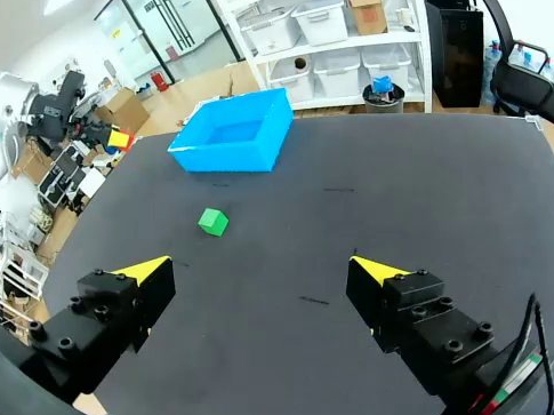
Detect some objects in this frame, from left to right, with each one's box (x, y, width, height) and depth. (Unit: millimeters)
1. brown cardboard box: [95, 88, 55, 45]; 3078 mm
2. blue plastic bin: [168, 88, 126, 83]; 532 mm
3. green cube: [198, 208, 30, 29]; 352 mm
4. white plastic storage box: [240, 8, 60, 47]; 1250 mm
5. white storage shelf: [254, 30, 167, 34]; 1130 mm
6. white plastic storage box: [270, 57, 44, 48]; 1521 mm
7. white storage shelf: [291, 67, 134, 44]; 1272 mm
8. white plastic storage box: [314, 48, 47, 49]; 1360 mm
9. white plastic storage box: [362, 43, 49, 48]; 1234 mm
10. trash can: [363, 85, 41, 28]; 1216 mm

